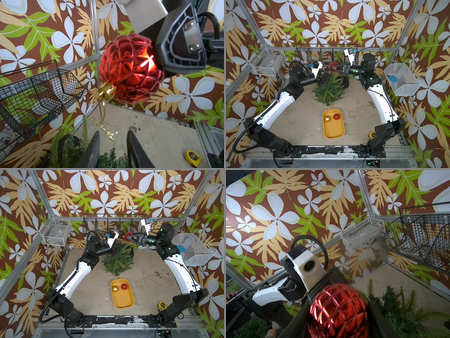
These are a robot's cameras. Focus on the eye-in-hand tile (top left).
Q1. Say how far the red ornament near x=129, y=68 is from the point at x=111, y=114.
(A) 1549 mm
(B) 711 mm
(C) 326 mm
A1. (B) 711 mm

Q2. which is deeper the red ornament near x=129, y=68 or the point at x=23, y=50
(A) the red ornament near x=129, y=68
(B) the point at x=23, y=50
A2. (B) the point at x=23, y=50

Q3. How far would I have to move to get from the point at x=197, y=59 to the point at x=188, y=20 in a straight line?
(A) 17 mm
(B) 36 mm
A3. (B) 36 mm

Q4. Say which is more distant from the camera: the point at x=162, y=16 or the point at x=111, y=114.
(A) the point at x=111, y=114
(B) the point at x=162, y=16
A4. (A) the point at x=111, y=114

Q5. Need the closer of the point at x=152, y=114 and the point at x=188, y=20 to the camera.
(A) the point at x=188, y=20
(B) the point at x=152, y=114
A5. (A) the point at x=188, y=20

